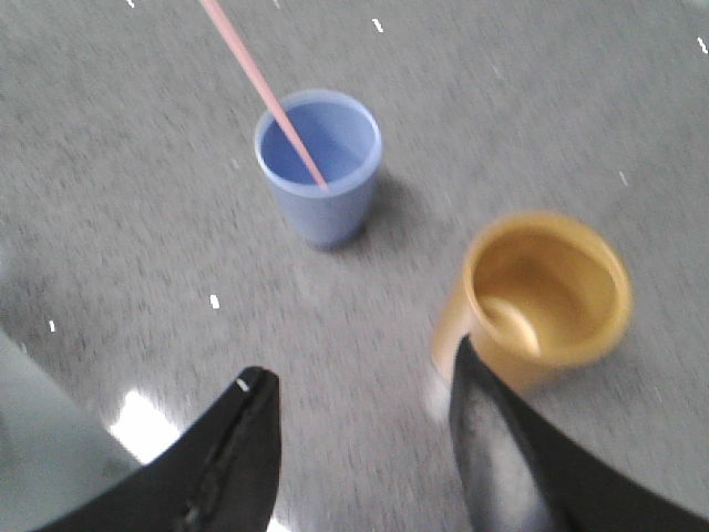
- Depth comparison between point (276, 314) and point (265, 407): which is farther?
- Point (276, 314)
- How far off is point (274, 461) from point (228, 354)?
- 295 millimeters
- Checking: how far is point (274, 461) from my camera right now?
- 108 millimeters
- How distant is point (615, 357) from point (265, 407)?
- 357 millimeters
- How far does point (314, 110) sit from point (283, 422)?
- 212 millimeters
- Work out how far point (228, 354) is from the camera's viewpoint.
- 392 millimeters
